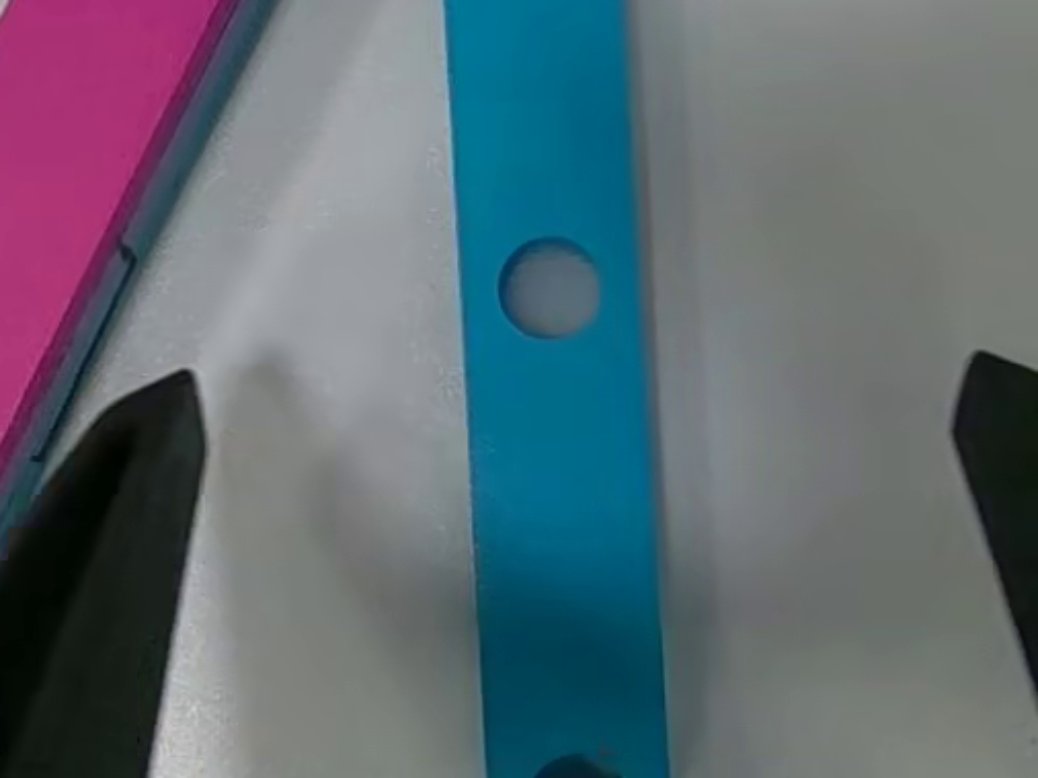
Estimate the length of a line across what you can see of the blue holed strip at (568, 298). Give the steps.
True span ≈ 1.8 cm
Edges: (462, 304), (644, 294)
Span in pixels = √((644 − 462)² + (304 − 294)²) = 182 px
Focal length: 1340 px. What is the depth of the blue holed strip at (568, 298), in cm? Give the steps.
Depth = focal length × true span / span in pixels = 1340 × 1.8 / 182 = 13.3 cm
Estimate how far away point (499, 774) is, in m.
0.130
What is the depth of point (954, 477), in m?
0.135
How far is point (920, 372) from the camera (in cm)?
13.6
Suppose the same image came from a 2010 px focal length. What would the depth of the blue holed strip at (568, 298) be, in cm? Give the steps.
Depth = focal length × true span / span in pixels = 2010 × 1.8 / 182 = 19.9 cm
